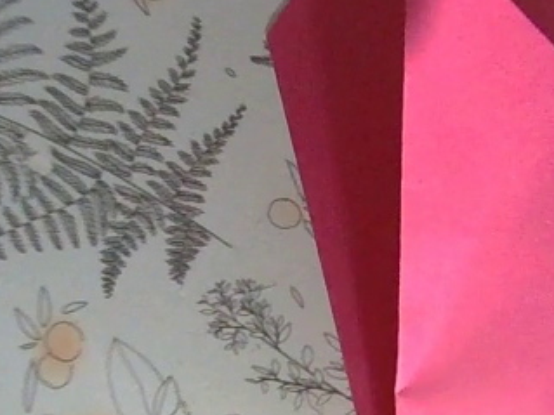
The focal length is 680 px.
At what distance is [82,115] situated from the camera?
0.184m

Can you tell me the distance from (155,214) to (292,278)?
0.040 m

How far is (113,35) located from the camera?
187 millimetres

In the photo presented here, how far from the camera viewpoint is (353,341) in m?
0.169

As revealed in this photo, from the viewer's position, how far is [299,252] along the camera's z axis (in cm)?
17.4

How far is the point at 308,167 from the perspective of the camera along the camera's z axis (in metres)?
0.177

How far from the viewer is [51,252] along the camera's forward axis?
0.582 ft

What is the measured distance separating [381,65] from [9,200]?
0.344ft

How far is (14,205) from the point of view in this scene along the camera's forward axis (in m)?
0.180

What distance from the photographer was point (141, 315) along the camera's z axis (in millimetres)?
173

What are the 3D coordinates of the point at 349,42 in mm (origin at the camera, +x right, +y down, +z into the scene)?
(18, -42, 177)

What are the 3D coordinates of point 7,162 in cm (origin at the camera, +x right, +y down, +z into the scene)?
(-7.5, -1.3, 18.3)

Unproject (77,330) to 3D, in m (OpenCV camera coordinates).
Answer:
(-0.053, 0.032, 0.174)

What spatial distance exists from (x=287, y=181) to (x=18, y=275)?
0.251ft

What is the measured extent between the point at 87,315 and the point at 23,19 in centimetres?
8.6

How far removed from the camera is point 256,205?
6.95 inches

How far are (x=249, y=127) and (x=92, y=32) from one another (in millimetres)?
53

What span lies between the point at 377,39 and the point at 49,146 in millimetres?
91
